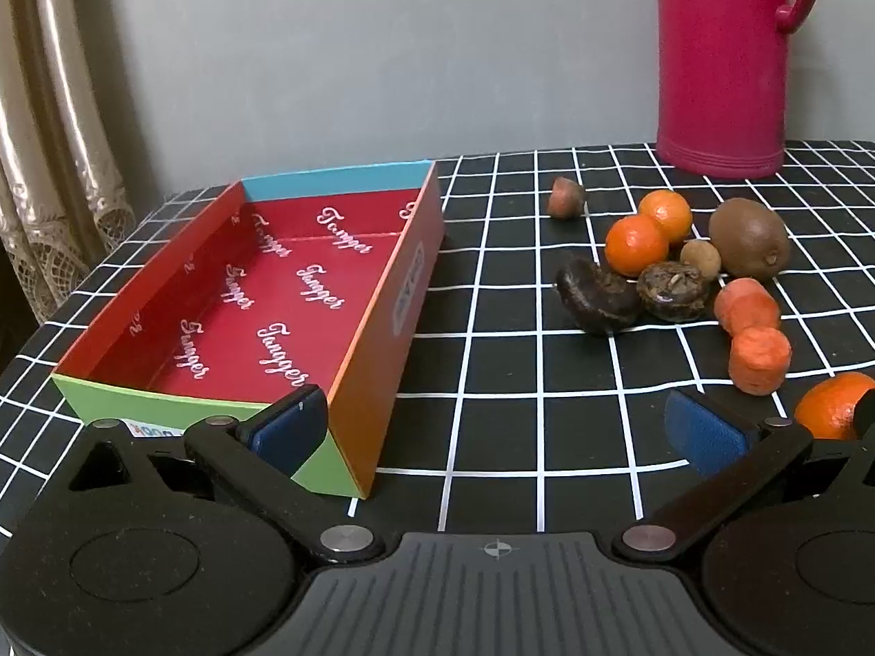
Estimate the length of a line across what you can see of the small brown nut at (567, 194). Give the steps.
Real size ≈ 3.1 cm
Opposite edges: (563, 219), (570, 178)
Apparent size = √((570 − 563)² + (219 − 178)²) = 42 px
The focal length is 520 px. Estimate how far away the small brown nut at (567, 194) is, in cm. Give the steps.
Distance = focal length × real size / apparent size = 520 × 3.1 / 42 = 38.4 cm
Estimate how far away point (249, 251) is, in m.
0.380
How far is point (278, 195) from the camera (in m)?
0.380
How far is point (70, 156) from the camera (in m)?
0.483
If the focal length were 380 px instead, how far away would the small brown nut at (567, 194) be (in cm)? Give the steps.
Distance = focal length × real size / apparent size = 380 × 3.1 / 42 = 28.0 cm
